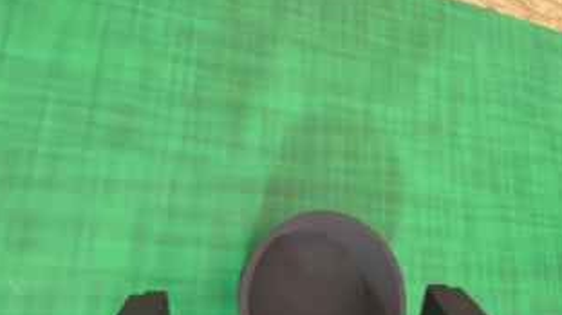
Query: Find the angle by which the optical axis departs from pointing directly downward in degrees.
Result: 25
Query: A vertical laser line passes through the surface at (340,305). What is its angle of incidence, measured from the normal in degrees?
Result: 0
